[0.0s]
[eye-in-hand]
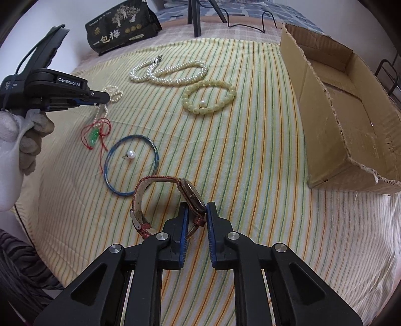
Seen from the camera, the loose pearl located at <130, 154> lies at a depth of 0.151m.
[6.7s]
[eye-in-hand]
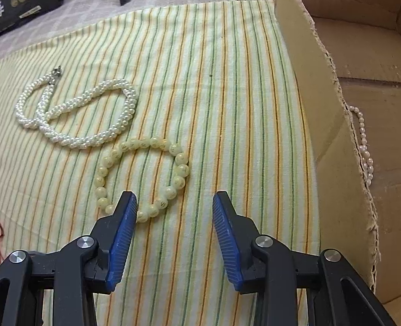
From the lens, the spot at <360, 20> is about 0.162m away.
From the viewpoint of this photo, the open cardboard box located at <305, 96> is 0.137m away.
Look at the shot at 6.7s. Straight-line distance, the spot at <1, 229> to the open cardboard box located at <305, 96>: 0.256m.
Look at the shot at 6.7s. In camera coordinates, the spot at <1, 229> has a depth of 0.139m.
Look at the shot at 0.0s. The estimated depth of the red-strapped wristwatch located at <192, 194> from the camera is 0.114m.
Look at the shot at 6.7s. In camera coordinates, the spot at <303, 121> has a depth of 0.145m.
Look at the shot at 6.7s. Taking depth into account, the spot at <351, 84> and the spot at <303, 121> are 0.056m apart.
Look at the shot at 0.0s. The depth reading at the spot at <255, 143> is 0.138m.
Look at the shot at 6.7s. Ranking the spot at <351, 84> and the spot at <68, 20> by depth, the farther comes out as the spot at <68, 20>.
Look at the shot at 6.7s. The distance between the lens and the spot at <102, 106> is 0.170m.
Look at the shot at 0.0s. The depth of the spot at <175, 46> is 0.240m.
